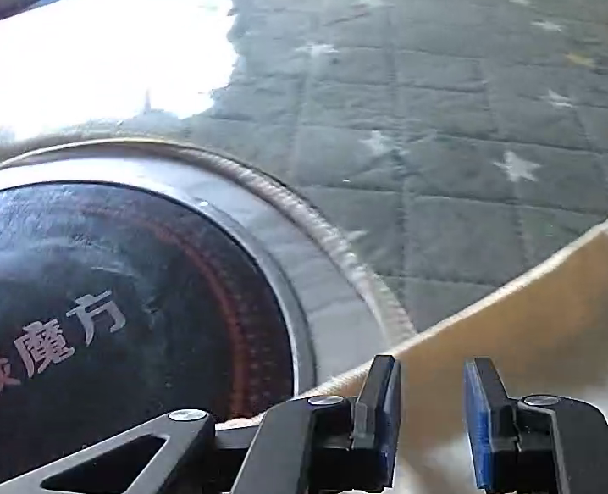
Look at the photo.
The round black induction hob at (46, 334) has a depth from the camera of 0.232 metres.
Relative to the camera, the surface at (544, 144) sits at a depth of 0.321 metres.
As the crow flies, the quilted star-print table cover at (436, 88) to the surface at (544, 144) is 0.079 metres.
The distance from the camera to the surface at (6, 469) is 0.189 metres.
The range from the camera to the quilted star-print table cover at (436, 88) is 0.367 metres.
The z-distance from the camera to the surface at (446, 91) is 0.361 metres.
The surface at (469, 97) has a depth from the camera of 0.357 metres.
